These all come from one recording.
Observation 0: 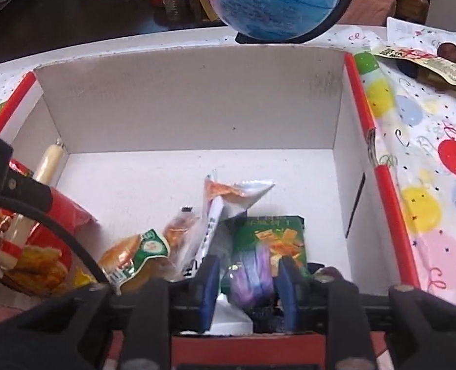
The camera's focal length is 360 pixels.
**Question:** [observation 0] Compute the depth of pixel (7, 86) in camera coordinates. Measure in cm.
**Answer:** 48.3

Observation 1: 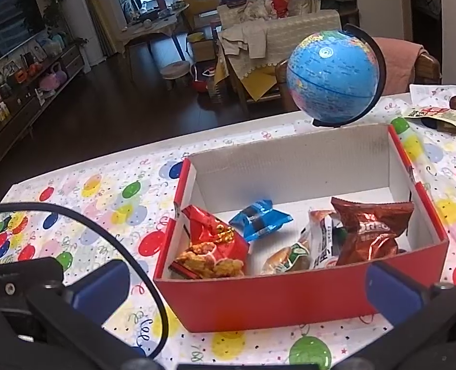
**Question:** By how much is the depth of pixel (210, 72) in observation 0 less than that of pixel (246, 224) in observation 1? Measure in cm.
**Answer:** 17.8

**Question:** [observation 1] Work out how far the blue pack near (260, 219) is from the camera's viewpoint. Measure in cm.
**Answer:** 45.9

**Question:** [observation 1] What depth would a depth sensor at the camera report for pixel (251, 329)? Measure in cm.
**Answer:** 38.1

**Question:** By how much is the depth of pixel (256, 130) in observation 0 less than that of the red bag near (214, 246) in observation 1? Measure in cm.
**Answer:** 5.5

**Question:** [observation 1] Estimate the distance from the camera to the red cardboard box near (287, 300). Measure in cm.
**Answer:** 33.6

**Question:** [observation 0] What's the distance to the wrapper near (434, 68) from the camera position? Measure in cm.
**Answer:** 36.9

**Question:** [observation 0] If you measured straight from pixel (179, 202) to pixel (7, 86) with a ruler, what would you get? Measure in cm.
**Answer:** 38.8

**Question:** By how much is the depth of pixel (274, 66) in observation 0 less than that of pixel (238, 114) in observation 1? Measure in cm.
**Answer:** 207.4

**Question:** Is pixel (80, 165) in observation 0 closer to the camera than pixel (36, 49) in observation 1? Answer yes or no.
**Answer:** yes

